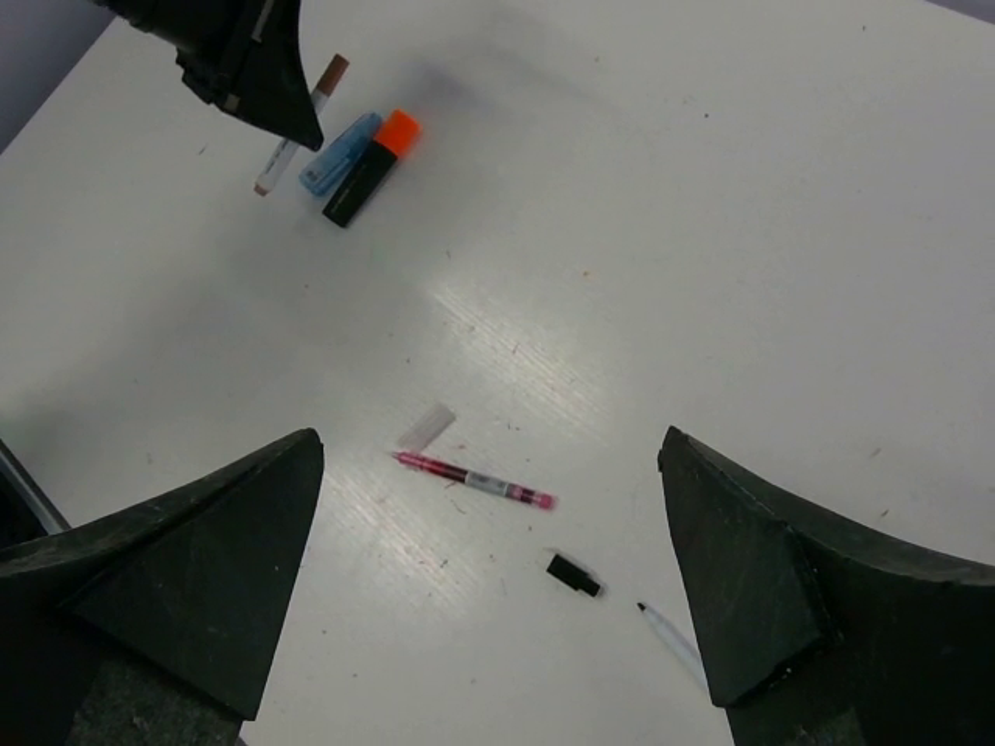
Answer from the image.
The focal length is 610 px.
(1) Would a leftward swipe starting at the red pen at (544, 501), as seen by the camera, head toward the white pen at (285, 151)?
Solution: Yes
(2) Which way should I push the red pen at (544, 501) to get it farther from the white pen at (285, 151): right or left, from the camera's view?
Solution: Right
